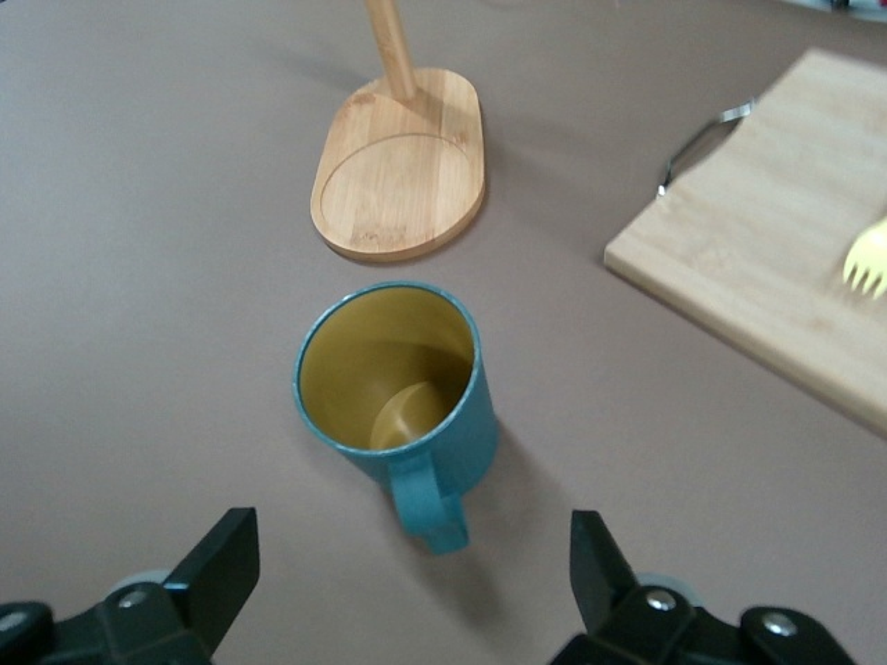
**Tell me whether the jaws would still fall short of the cup at x=394, y=394 once pushed 7 cm along their axis.**
yes

**In the gripper's own coordinates, how far up or down is the cup at x=394, y=394 from its approach axis (centimeters)? Reply in plain English.**
1.5 cm up in the tool frame.

**Tell me the sideways distance I'd have to cover to line up with the cup at x=394, y=394. Use centimeters. Reply in plain English.**
Probably 2.2 cm to the left.

